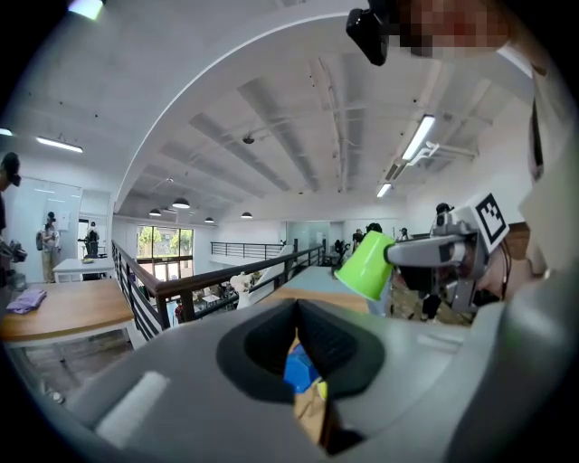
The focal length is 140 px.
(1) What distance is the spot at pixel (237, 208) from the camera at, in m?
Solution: That's 7.155 m.
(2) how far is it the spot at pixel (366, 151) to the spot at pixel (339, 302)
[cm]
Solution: I get 371.4 cm.
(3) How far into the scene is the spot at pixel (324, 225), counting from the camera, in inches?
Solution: Its depth is about 242.9 in.
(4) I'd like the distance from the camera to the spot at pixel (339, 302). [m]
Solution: Around 0.966 m.
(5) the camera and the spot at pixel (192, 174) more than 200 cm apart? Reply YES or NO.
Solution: YES
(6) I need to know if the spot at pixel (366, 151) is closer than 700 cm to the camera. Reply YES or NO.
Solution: YES
